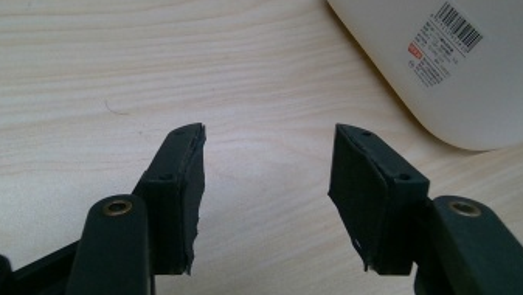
**How much distance lies between the sticker at (447, 38) and the barcode label at (449, 17), point to point?**
9 millimeters

**will need to grip the sticker at (447, 38), how wide is it
[A] 61 millimeters
[B] 33 millimeters
[C] 18 millimeters**
[B]

**From the camera, how far is the barcode label at (449, 17)?
[A] 281 millimeters
[B] 150 millimeters
[C] 80 millimeters
[D] 43 millimeters**
[B]

